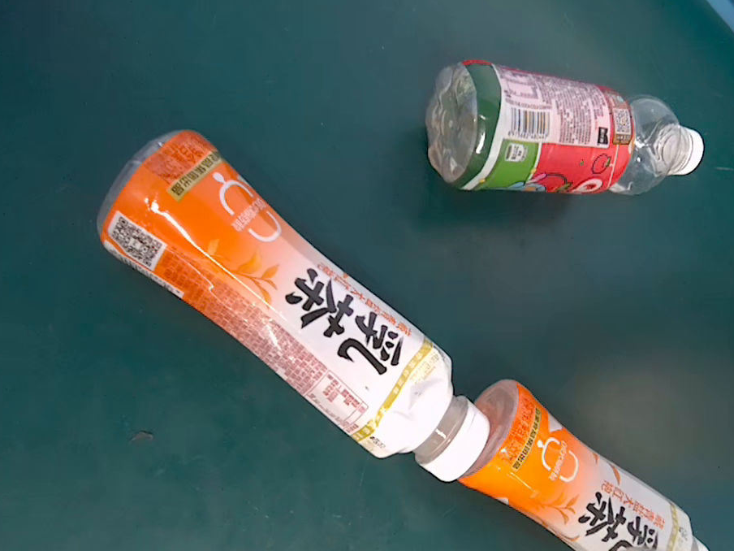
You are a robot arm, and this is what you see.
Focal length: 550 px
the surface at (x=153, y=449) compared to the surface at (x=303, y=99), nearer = surface at (x=153, y=449)
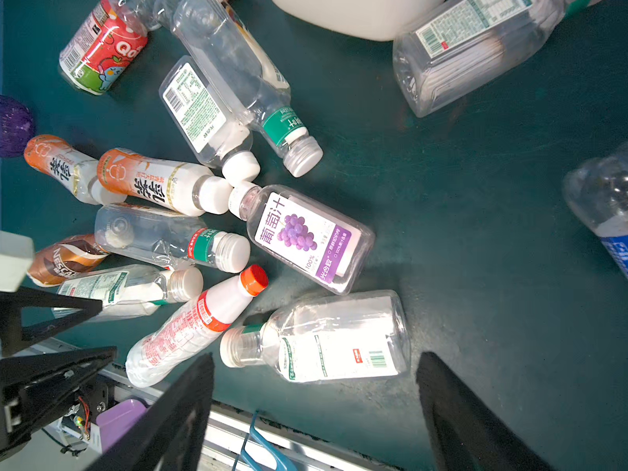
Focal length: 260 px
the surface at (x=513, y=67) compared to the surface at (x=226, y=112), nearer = surface at (x=513, y=67)
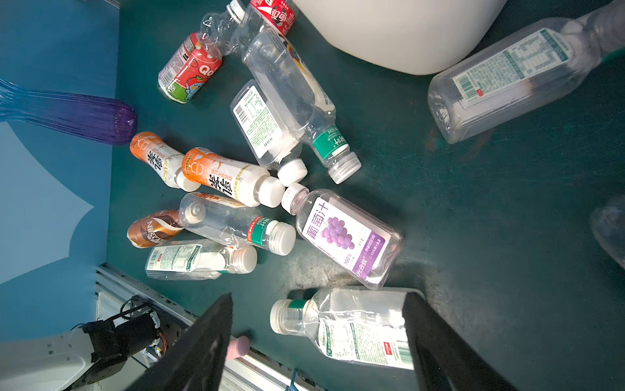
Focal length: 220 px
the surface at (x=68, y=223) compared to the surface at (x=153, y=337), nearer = surface at (x=153, y=337)
